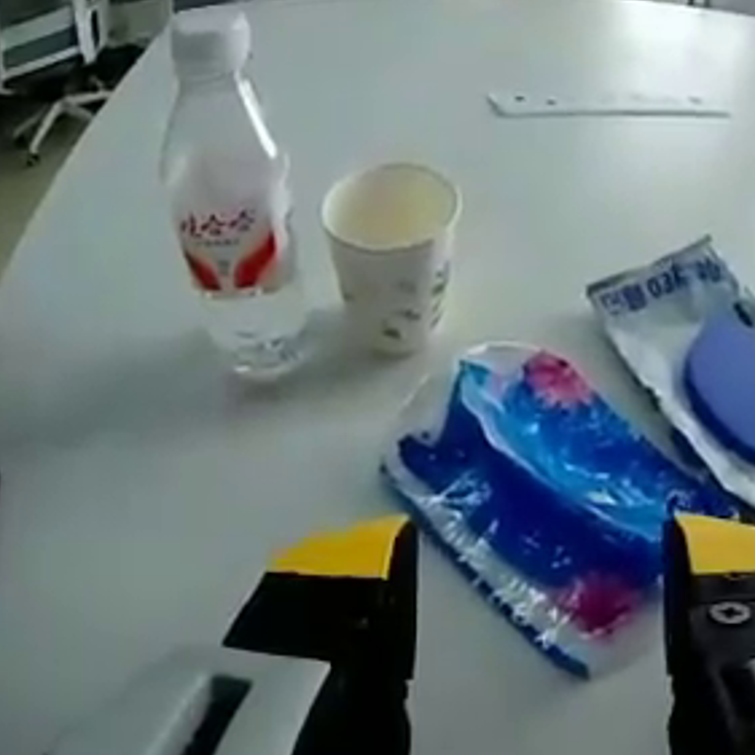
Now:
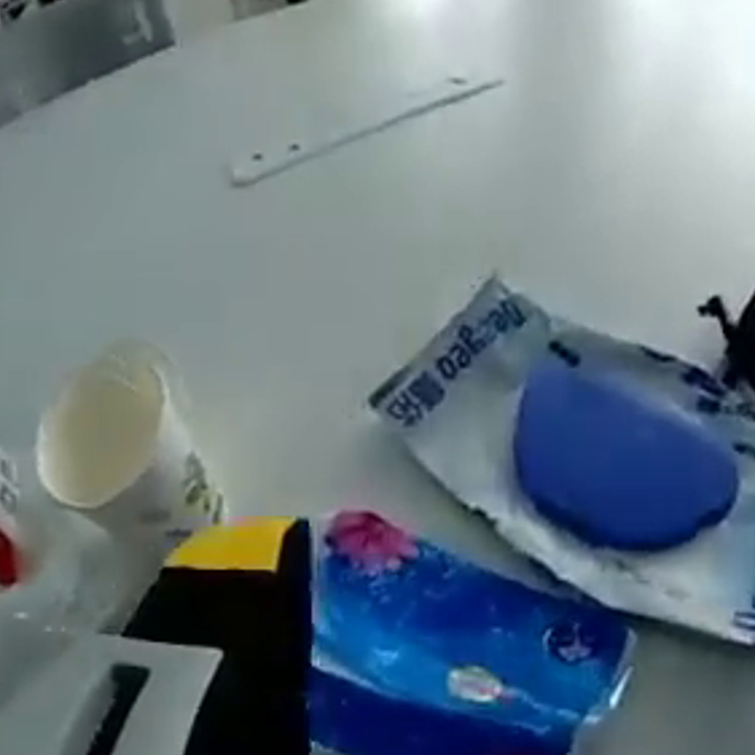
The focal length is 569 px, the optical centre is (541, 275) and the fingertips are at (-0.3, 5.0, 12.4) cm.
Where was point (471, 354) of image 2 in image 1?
[675, 285]
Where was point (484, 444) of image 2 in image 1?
[665, 350]
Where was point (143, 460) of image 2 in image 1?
[424, 235]
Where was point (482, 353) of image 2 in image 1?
[682, 288]
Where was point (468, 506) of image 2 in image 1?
[642, 384]
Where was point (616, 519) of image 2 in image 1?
[747, 435]
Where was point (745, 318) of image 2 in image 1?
out of view
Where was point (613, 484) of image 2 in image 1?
[752, 413]
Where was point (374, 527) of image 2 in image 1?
[564, 373]
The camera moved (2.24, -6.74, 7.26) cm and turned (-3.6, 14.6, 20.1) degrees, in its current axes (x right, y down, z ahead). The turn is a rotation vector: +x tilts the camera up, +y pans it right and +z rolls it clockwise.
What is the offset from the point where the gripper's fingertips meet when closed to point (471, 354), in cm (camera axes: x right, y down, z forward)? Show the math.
Match in image 1: (675, 285)
Lens distortion: small
Corrected for the turn = (675, 285) rotated by (3.6, -14.6, -20.1) degrees = (520, 229)
Parallax in y = 229 − 354 = -125 px
Pixels from centre = 229 − 275 = -46 px
Depth = (focal length × move down − pixels from centre × move ahead) ÷ parallax = (569 × (-6.74) − (-46) × 7.26) ÷ (-125) = (-3835.06 − (-333.96)) ÷ (-125) = -3501.1 ÷ (-125) = 28.0 cm
Right of the camera = (x − centre x) × depth ÷ focal length = (471 − 541) × 28.0 ÷ 569 = -3.4 cm
Down from the camera = (y − centre y) × depth ÷ focal length = (354 − 275) × 28.0 ÷ 569 = 3.9 cm
From the fingertips = (right, down, depth) − fingertips = (-3.4, 3.9, 28.0) − (-0.3, 5.0, 12.4) = (-3.1, -1.1, 15.6) cm
Between the fingers? no
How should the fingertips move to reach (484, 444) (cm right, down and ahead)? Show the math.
Match in image 1: (665, 350)
Lens distortion: small
Corrected for the turn = (665, 350) rotated by (3.6, -14.6, -20.1) degrees = (532, 292)
Parallax in y = 292 − 444 = -152 px
Pixels from centre = 292 − 275 = 17 px
Depth = (focal length × move down − pixels from centre × move ahead) ÷ parallax = (569 × (-6.74) − 17 × 7.26) ÷ (-152) = (-3835.06 − 123.42) ÷ (-152) = -3958.48 ÷ (-152) = 26.0 cm
Right of the camera ≈ -2.7 cm
Down from the camera ≈ 8.0 cm
From the fingertips = (right, down, depth) − fingertips = (-2.7, 8.0, 26.0) − (-0.3, 5.0, 12.4) = (-2.4, 3.0, 13.6) cm
Between the fingers? no
